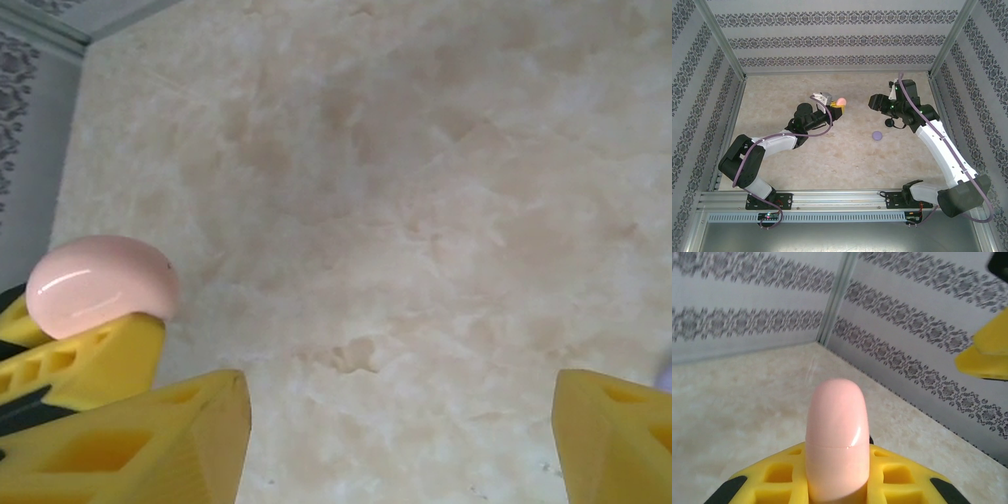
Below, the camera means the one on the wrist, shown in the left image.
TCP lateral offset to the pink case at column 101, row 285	10.2 cm to the left
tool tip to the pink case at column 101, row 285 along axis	7.7 cm
